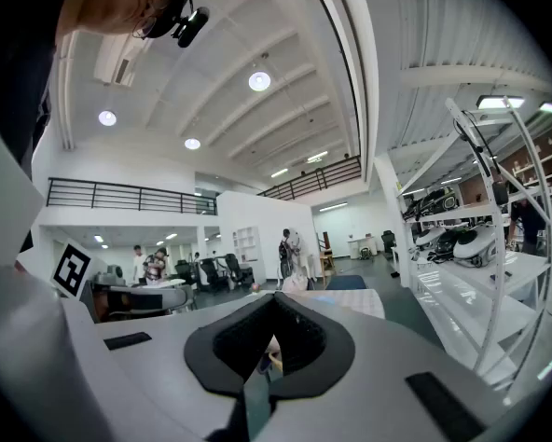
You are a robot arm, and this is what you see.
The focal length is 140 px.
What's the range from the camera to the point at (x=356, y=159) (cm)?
The depth is 446.9 centimeters.

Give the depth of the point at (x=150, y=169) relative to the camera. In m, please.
Depth: 3.955 meters.

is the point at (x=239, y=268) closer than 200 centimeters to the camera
No

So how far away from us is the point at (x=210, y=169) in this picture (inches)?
It's 236.9 inches away.

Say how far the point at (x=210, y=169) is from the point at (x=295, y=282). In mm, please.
approx 6488 millimeters

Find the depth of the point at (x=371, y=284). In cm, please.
I'd estimate 239.5 centimeters.

